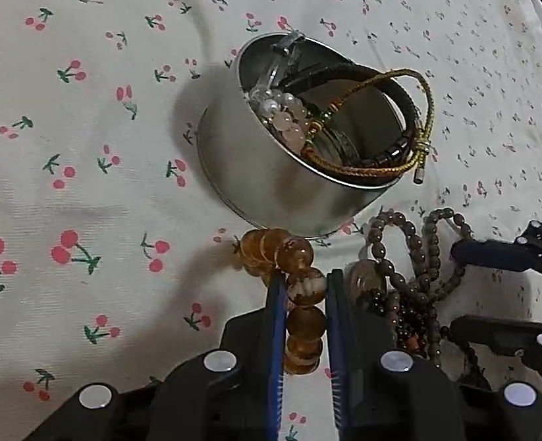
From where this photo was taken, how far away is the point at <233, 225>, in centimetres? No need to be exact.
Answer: about 18 cm
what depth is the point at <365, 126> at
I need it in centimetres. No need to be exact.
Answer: about 22 cm
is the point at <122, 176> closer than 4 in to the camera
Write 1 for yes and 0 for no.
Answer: 0
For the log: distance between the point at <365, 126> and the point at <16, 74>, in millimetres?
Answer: about 178 mm
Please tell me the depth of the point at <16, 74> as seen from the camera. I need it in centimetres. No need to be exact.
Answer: about 13 cm
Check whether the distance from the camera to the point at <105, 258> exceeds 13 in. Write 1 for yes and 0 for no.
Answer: 0
